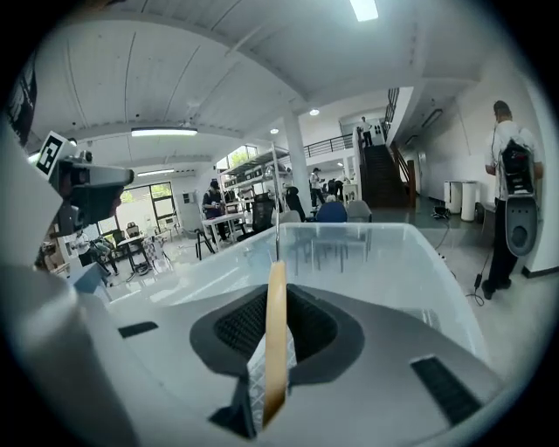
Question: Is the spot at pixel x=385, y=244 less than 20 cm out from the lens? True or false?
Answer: false

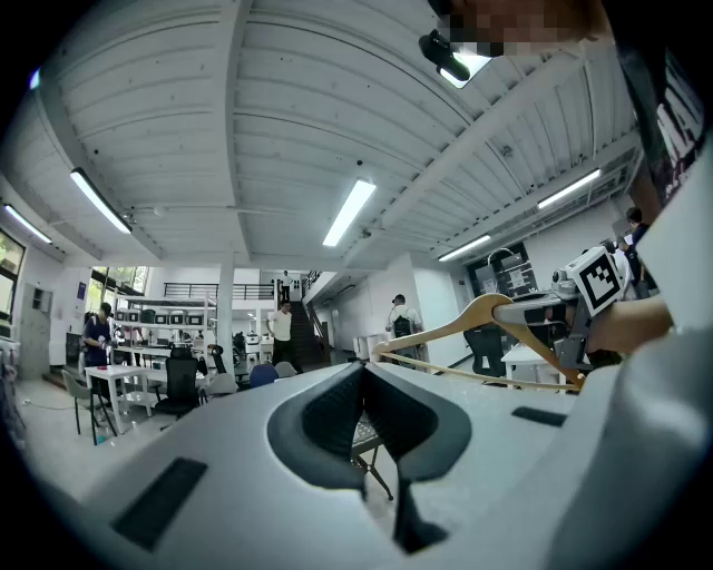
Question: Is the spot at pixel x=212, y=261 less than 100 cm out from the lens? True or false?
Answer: false

